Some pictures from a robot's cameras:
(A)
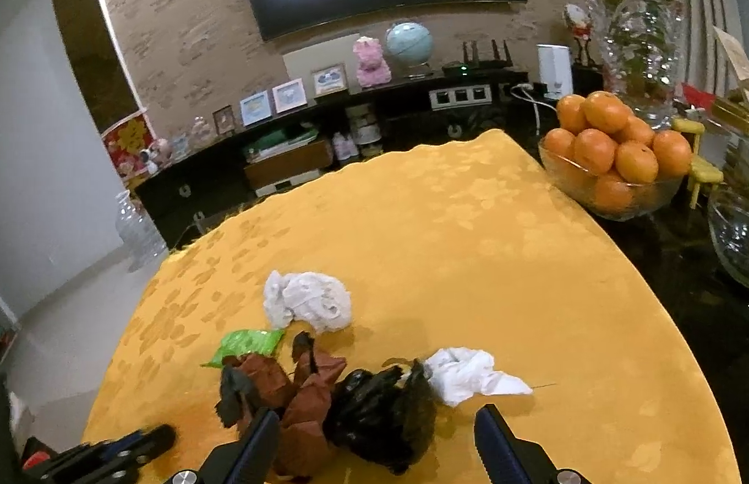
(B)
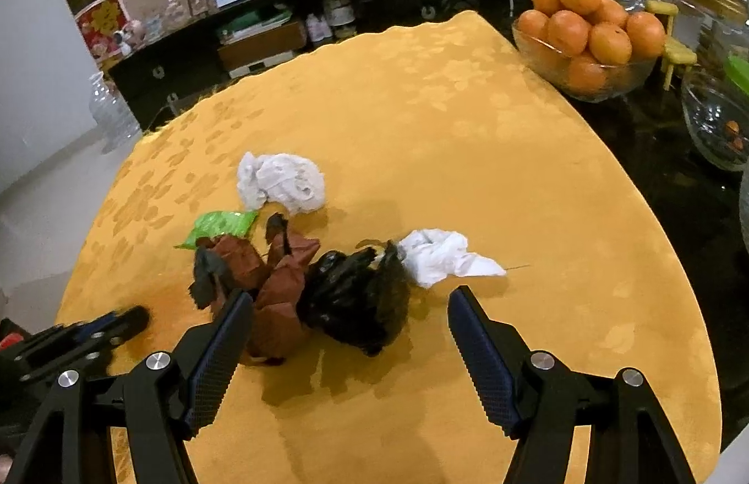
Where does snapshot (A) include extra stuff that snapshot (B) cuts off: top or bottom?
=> top
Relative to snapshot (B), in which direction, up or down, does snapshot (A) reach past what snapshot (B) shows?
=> up
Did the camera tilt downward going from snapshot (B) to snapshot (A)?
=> no
